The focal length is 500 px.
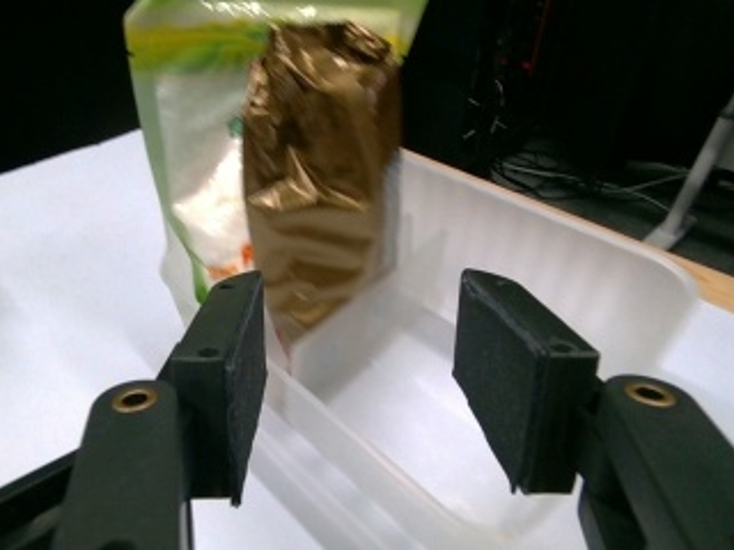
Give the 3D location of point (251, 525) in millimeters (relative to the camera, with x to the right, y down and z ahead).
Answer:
(-52, 112, 217)

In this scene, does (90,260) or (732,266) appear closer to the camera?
(90,260)

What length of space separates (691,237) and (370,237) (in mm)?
1728

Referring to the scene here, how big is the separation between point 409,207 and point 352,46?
129 mm

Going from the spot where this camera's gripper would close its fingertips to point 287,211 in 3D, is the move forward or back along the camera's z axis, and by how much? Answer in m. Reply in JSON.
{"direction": "forward", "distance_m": 0.071}

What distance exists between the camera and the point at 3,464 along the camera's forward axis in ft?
0.749

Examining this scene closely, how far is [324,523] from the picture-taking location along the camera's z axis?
21.9cm

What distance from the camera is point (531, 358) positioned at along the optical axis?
0.247 ft

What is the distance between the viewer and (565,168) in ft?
6.076

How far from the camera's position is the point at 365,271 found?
22.1cm

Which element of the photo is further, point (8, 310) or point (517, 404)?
point (8, 310)

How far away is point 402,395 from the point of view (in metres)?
0.275

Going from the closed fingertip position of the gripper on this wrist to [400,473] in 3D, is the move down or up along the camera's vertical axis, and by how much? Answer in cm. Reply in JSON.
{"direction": "down", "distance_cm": 6.6}

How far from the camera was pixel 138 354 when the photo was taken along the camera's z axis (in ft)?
0.943

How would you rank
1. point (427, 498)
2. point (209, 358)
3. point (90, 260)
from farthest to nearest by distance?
point (90, 260) > point (427, 498) > point (209, 358)

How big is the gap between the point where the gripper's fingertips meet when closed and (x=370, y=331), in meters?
0.162

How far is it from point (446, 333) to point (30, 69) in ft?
3.730

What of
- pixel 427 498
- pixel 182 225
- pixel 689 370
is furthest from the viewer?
pixel 689 370

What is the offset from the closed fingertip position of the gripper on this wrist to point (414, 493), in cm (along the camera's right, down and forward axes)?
(1.9, 7.3, 7.0)

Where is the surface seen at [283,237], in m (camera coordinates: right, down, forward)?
(-0.033, -0.015, 0.191)

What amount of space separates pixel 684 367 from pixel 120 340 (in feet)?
1.099

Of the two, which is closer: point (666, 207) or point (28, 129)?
point (28, 129)

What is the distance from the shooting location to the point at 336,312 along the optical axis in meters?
0.225

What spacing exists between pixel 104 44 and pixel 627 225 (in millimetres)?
1579

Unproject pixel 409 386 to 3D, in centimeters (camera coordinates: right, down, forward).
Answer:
(2.3, 6.2, 28.0)

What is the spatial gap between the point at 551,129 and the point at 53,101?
65.49 inches

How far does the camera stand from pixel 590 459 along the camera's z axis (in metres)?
0.072
